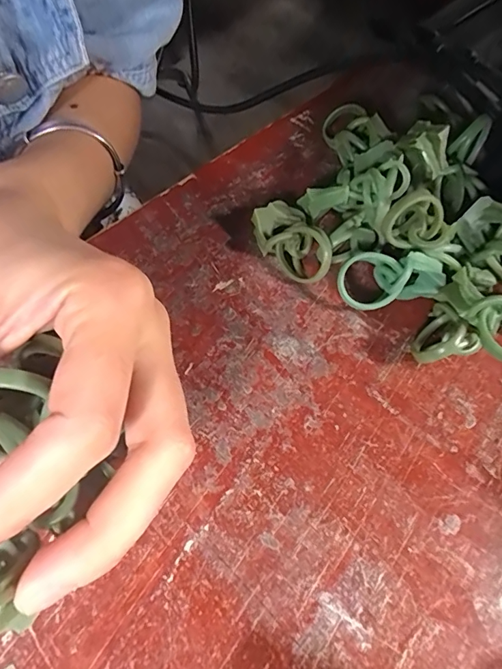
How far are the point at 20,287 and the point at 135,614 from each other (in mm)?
104

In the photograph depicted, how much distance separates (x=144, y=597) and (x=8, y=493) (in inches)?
2.69

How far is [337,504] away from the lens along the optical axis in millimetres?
158

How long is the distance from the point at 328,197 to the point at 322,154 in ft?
0.198

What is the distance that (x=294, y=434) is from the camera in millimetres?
169

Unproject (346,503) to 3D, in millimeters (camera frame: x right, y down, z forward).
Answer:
(34, 60, 158)

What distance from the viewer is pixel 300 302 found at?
0.650ft

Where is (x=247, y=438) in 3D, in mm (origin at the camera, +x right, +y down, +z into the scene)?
(-1, 39, 167)

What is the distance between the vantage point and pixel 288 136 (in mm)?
253

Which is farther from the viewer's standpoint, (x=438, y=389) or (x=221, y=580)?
(x=438, y=389)

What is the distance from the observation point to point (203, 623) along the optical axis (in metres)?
0.137

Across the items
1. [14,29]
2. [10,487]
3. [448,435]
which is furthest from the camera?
[14,29]

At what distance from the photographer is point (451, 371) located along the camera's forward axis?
18.8cm

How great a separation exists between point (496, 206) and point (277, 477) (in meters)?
0.146

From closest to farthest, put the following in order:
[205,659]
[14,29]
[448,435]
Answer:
[205,659]
[448,435]
[14,29]

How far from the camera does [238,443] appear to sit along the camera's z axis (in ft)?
0.545

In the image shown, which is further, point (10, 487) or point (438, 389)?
point (438, 389)

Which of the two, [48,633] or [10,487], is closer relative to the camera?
[10,487]

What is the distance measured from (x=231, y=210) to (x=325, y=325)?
3.07 inches

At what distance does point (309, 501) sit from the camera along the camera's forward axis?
0.516ft

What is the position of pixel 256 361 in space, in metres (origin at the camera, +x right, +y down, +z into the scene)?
(0.002, 0.011, 0.182)

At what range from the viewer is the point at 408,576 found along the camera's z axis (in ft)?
0.485

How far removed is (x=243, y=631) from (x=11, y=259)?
0.130m
